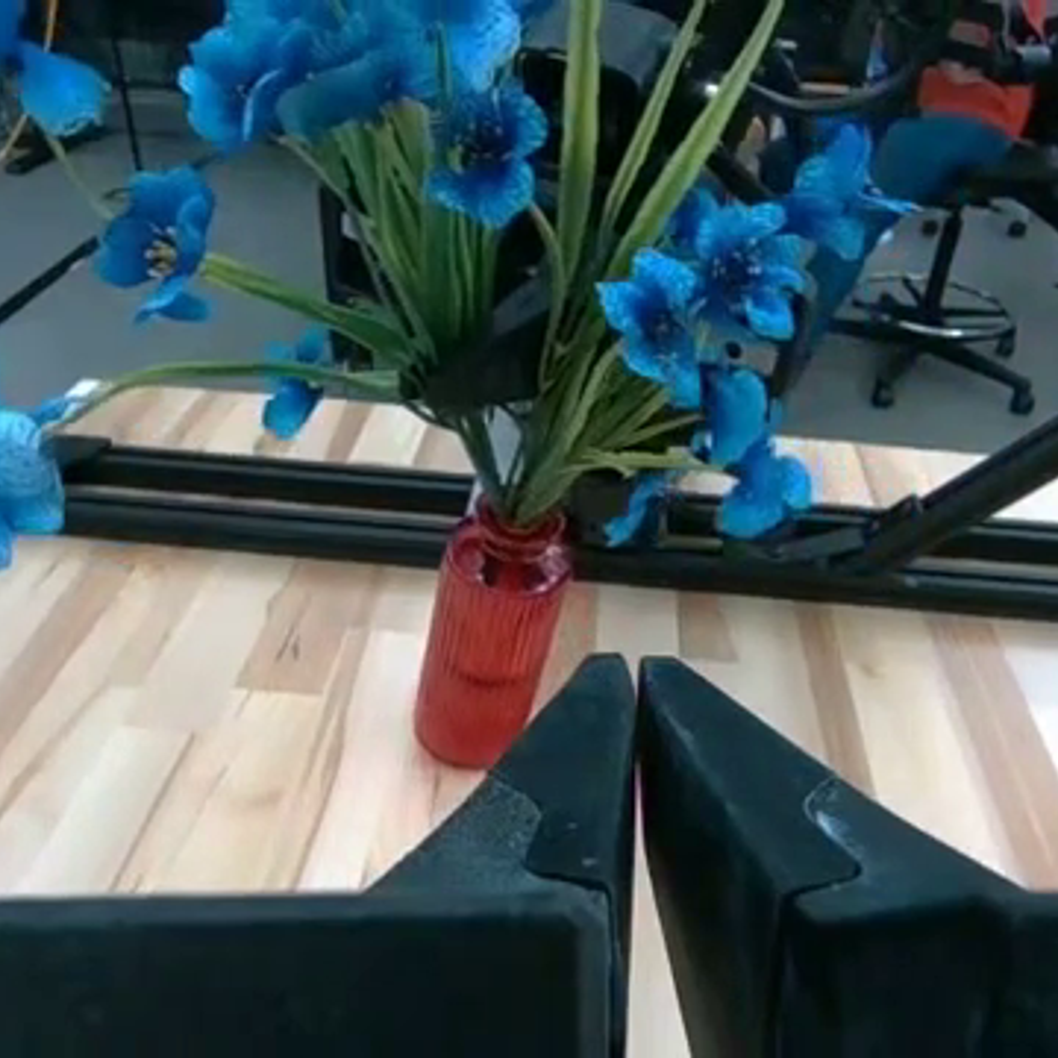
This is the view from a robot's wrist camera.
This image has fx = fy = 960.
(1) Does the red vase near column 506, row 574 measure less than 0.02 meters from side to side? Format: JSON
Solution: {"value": false}
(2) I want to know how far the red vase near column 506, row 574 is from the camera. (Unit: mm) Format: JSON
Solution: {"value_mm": 379}
